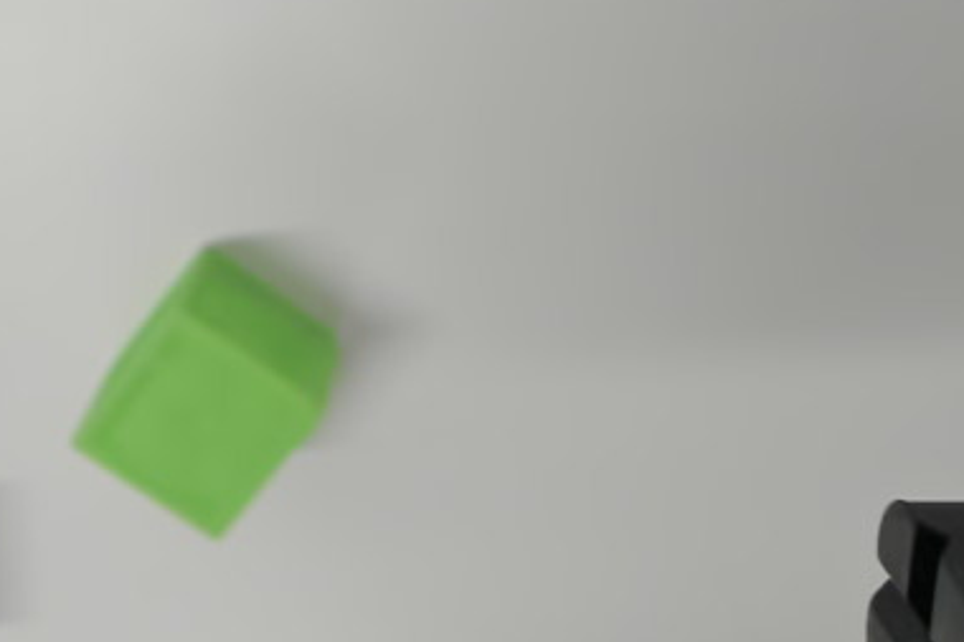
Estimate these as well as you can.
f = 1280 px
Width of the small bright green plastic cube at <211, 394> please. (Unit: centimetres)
5.7 centimetres
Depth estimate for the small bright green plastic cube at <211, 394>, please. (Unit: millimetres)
371 millimetres
